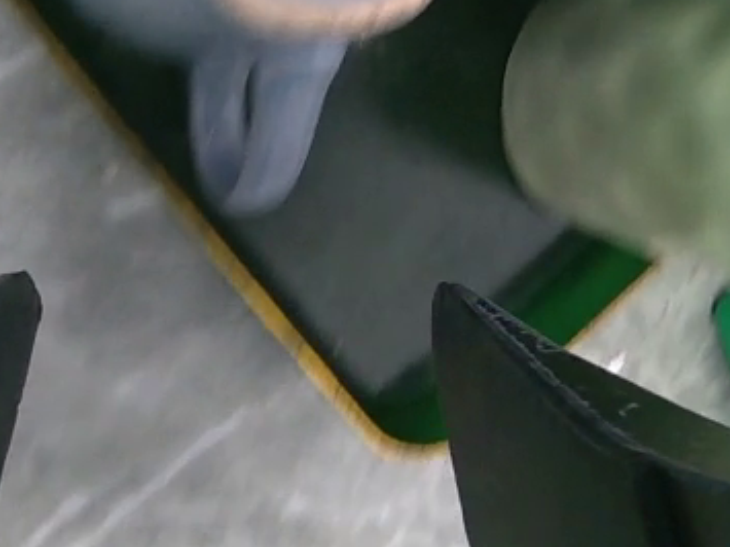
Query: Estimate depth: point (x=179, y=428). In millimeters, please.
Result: 236
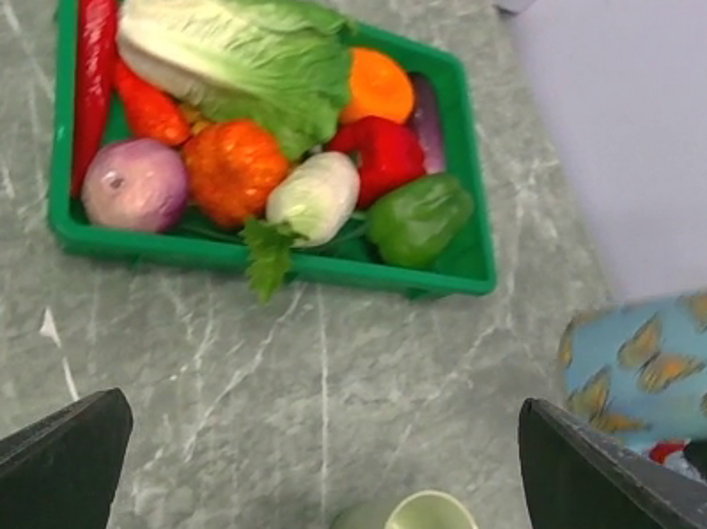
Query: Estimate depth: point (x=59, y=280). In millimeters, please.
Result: 479
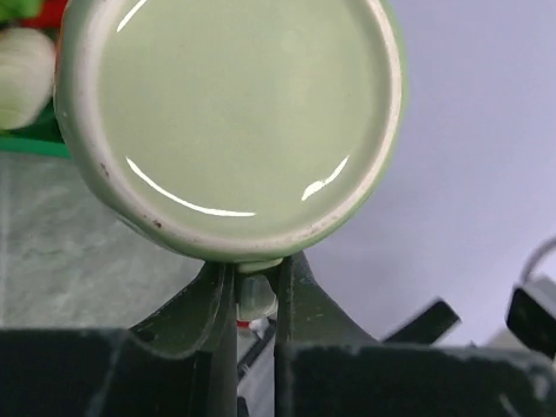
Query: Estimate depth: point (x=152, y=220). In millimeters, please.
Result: 97
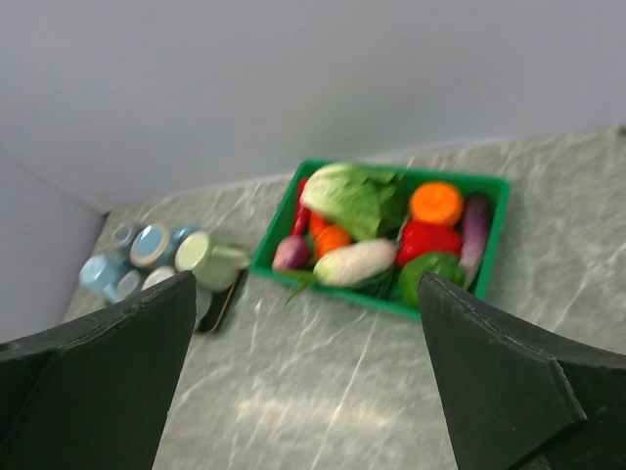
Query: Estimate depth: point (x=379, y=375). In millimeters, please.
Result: 551
